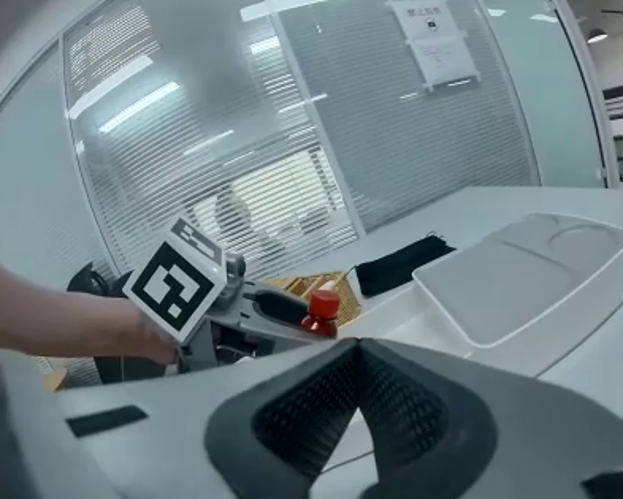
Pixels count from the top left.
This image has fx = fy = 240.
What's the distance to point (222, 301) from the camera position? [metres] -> About 0.210 metres from the camera.
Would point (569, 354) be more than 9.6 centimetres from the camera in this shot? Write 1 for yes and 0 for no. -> 1
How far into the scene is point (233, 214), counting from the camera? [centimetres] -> The depth is 94.3 centimetres.
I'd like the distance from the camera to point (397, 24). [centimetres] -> The depth is 73.2 centimetres.
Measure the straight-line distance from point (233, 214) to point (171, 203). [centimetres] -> Around 26.5 centimetres.
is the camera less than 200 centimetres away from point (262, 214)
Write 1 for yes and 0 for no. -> 1
